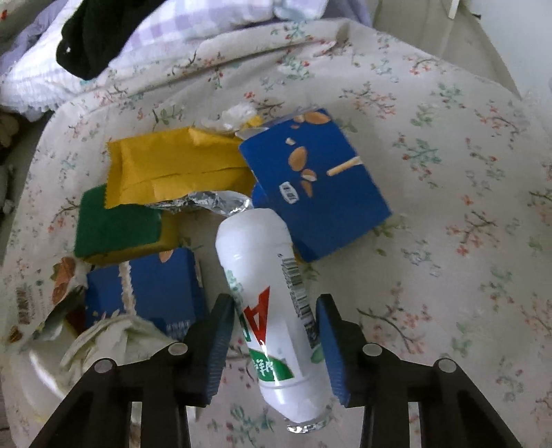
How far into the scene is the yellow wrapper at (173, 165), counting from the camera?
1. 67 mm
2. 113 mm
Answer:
2
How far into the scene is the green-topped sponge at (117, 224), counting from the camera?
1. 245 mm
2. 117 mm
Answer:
2
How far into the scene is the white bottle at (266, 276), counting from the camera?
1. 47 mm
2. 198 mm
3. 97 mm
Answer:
3
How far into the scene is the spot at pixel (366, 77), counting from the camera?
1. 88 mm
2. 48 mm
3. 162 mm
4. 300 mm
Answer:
3
